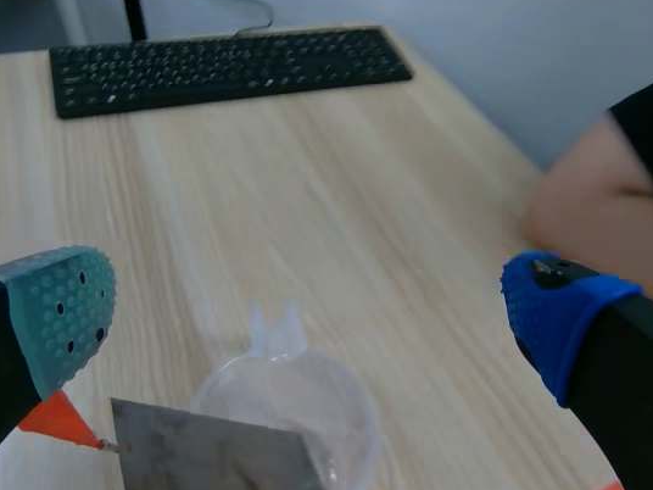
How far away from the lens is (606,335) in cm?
7.8

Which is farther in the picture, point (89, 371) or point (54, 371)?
point (89, 371)

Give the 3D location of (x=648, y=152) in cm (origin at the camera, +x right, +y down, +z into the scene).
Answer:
(25.1, -7.2, 35.6)

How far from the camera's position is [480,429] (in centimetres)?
32.2

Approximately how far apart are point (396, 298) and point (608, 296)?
1.029 feet

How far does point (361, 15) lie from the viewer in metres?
0.731

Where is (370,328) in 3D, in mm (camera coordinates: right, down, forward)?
(35, 65, 370)

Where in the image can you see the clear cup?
(349,412)

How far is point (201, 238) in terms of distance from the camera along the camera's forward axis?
41.5 cm

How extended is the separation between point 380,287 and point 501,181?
20.6cm

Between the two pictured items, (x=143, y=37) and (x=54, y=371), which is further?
(x=143, y=37)

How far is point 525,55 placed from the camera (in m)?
0.689

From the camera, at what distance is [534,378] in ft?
1.153

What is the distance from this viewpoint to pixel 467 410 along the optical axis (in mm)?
331

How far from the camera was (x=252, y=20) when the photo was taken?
0.791 m

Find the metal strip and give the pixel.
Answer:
(218,469)

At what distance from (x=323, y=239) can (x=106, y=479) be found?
24.0 cm

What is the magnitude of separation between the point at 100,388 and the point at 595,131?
0.432 meters

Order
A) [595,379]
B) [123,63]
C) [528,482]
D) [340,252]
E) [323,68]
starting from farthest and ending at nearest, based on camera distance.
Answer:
1. [323,68]
2. [123,63]
3. [340,252]
4. [528,482]
5. [595,379]
